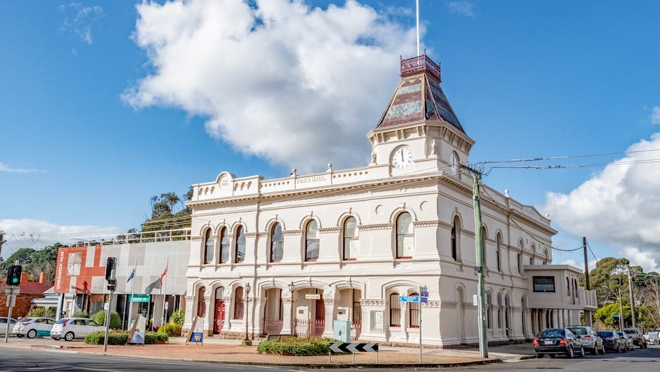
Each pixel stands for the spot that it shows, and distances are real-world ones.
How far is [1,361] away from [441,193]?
2028 centimetres

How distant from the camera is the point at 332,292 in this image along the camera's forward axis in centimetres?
3070

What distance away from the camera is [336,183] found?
31891 mm

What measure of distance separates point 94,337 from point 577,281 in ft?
106

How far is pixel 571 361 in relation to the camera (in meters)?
23.0

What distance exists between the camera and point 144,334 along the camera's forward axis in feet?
93.7

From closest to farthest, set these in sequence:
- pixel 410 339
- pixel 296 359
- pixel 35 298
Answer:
pixel 296 359 → pixel 410 339 → pixel 35 298

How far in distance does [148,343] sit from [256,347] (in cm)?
640

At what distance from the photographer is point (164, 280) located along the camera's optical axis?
40.4m

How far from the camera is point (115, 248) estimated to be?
44719mm

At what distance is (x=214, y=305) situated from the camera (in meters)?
35.5

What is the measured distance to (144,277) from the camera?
1678 inches

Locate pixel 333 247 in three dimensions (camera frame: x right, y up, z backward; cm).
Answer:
(20, -346, -3141)

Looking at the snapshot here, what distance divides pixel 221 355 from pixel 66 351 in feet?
21.2

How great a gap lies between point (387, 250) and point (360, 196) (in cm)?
350

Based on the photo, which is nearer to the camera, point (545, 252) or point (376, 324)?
point (376, 324)

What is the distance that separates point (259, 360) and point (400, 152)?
15168mm

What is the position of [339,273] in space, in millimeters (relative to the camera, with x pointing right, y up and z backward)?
(526, -4825, -30641)

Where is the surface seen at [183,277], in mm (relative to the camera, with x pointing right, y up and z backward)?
(-10655, -6686, -40625)

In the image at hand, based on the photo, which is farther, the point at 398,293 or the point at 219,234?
the point at 219,234

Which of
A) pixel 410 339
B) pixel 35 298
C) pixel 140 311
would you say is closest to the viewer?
pixel 410 339

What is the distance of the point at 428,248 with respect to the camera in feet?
92.5

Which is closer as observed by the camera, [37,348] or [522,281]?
[37,348]
